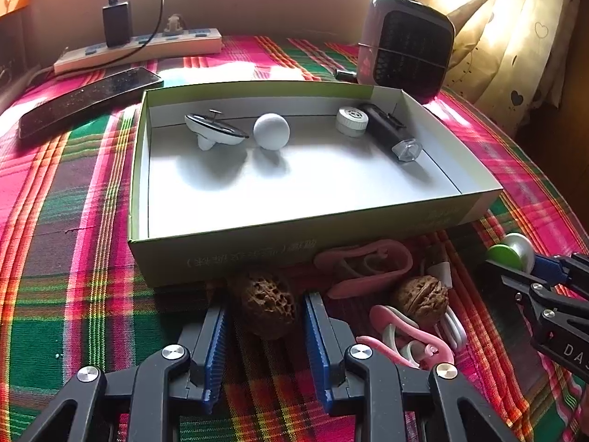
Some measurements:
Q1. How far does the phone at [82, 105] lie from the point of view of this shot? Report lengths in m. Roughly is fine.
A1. About 0.22 meters.

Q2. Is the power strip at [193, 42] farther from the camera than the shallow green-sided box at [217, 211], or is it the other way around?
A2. The power strip.

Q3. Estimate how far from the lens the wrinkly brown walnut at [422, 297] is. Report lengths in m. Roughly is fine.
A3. About 0.11 meters.

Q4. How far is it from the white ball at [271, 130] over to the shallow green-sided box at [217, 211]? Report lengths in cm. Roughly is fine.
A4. About 7 centimeters.

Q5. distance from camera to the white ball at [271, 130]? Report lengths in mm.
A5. About 191 millimeters.

